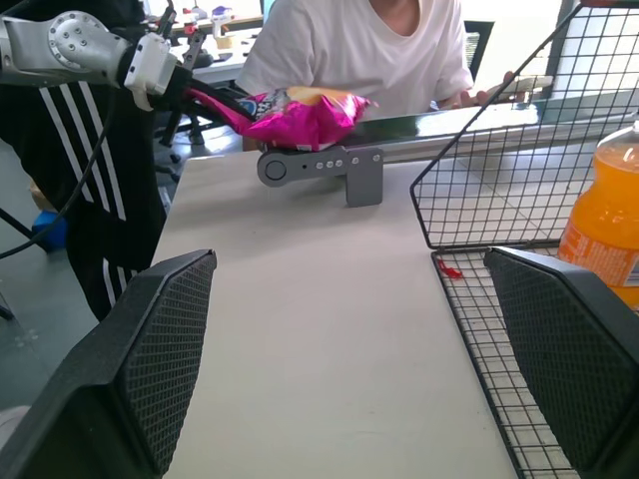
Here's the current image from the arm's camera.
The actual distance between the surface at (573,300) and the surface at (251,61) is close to 81.6 centimetres.
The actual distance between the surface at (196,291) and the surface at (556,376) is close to 7.3 centimetres.
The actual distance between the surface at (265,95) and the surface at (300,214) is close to 14.1 centimetres.
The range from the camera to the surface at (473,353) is 26.8 centimetres.
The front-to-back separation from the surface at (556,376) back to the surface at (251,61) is 70.4 centimetres.
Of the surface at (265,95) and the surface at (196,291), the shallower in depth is the surface at (196,291).
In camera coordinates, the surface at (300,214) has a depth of 44.9 centimetres.
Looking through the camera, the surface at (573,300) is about 6.9 centimetres away.
